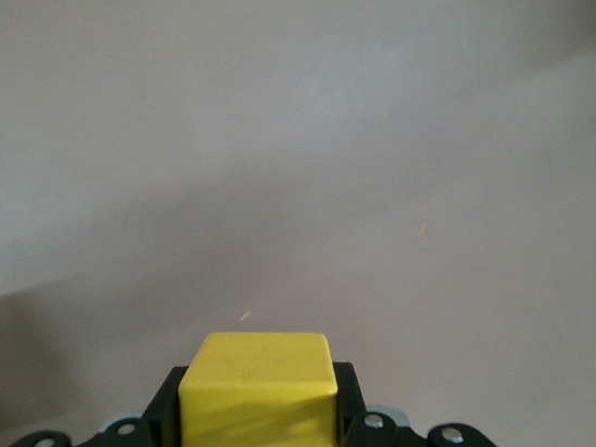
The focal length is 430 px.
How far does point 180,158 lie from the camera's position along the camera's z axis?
490 mm

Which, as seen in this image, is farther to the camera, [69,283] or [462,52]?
[69,283]

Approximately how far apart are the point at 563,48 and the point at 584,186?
0.535ft

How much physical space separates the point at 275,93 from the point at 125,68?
6.64 inches

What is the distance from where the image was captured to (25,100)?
1.540 ft

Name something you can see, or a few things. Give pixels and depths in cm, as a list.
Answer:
- block (258, 402): 13.2 cm

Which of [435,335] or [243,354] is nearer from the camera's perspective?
[243,354]

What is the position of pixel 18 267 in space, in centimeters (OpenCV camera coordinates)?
(-34.4, 5.5, 51.0)

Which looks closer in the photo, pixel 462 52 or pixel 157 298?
pixel 462 52

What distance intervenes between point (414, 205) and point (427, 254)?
6.5 cm

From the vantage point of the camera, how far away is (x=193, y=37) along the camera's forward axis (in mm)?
463

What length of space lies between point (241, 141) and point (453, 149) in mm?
246

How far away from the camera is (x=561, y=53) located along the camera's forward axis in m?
0.480

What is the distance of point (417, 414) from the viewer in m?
0.575

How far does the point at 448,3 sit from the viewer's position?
18.32 inches

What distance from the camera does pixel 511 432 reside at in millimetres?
586

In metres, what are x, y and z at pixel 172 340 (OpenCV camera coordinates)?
(-0.161, 0.150, 0.538)

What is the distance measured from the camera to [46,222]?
500 millimetres
